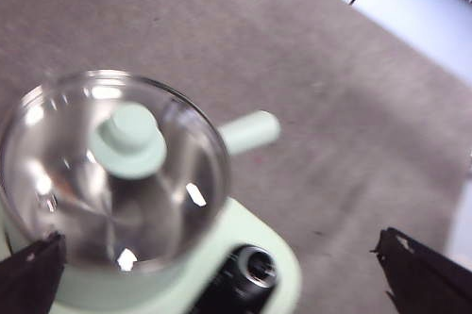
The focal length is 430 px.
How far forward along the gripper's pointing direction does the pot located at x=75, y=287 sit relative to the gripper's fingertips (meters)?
Close to 0.122 m.
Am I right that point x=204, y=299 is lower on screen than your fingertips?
Yes.
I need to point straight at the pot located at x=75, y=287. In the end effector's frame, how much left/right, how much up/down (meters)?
It's 0.096 m left and 0.115 m down in the gripper's frame.
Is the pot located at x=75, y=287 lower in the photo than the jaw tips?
Yes.
